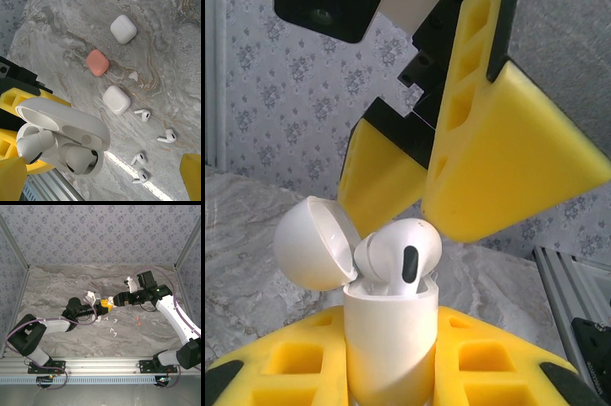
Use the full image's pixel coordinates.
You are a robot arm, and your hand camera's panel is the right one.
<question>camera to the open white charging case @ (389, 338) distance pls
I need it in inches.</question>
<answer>2.5 inches.</answer>
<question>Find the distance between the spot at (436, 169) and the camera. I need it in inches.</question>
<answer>3.2 inches.</answer>
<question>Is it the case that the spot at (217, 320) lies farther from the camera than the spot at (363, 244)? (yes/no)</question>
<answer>Yes.</answer>
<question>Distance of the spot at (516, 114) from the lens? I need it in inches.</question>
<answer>2.6 inches.</answer>
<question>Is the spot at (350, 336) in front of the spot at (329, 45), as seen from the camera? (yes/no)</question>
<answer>Yes.</answer>
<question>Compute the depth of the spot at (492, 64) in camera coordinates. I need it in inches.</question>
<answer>2.7 inches.</answer>
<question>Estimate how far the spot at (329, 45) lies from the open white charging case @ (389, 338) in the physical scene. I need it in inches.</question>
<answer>25.8 inches.</answer>
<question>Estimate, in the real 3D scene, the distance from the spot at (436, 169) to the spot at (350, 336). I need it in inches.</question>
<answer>1.7 inches.</answer>
